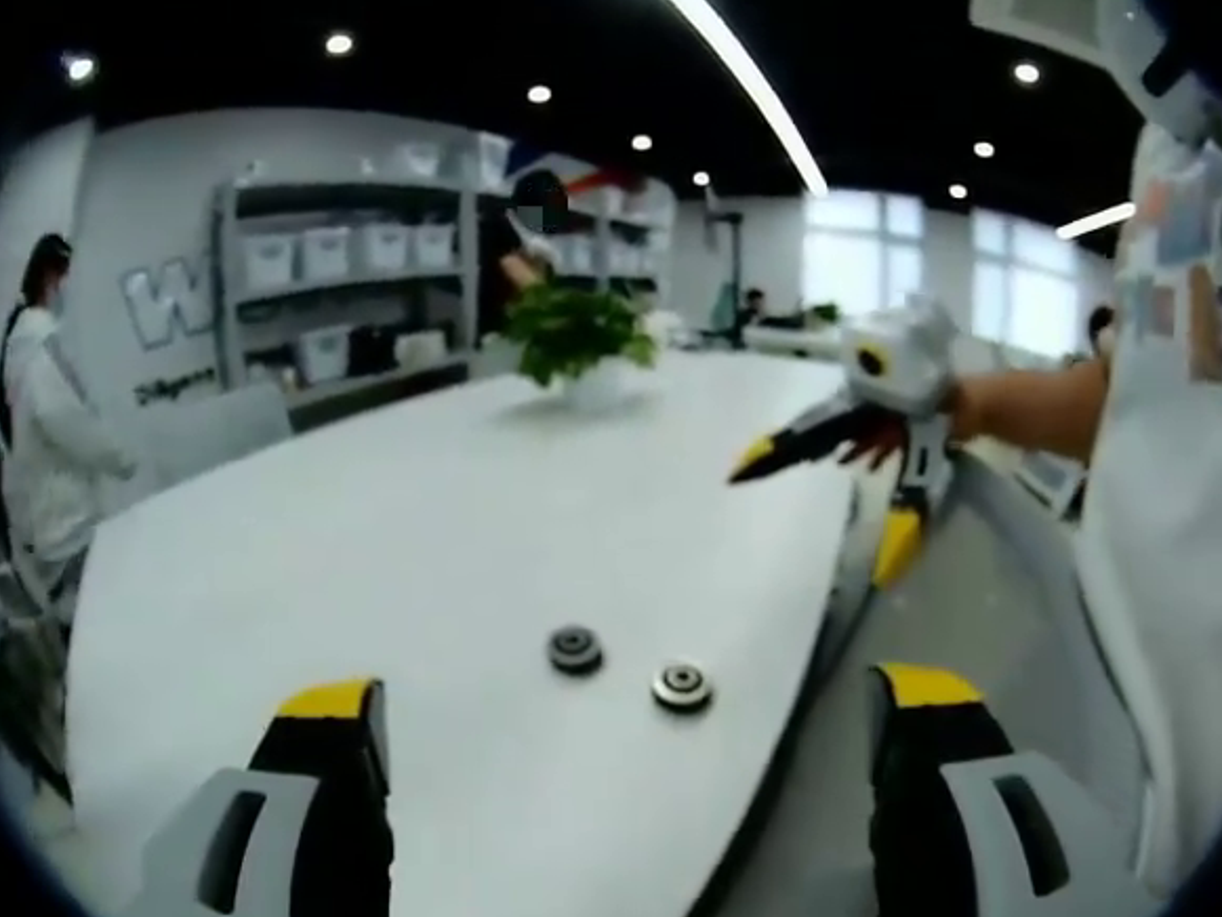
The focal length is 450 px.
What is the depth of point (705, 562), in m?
0.452
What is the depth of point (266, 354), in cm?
186.4
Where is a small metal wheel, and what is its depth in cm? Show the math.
Position in the image: (575, 648)
Opposite edges: (547, 650), (600, 650)
Span in pixels = 600 - 547 = 53 px
True span ≈ 3.9 cm
Depth = focal length · true span / span in pixels = 450 · 3.9 / 53 = 33.1 cm
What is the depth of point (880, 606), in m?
0.316
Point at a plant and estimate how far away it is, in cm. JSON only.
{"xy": [566, 329], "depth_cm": 88.2}
